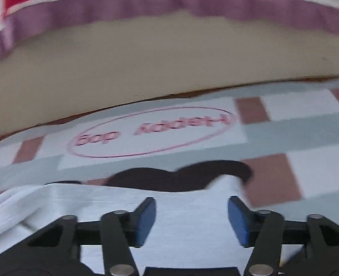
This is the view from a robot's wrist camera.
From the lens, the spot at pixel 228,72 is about 38.8 cm away.
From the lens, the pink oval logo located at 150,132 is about 35.8 cm away.
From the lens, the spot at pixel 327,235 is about 7.3 cm away.
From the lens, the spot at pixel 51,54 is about 36.1 cm away.
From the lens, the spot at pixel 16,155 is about 39.9 cm away.
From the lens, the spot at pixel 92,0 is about 29.8 cm away.
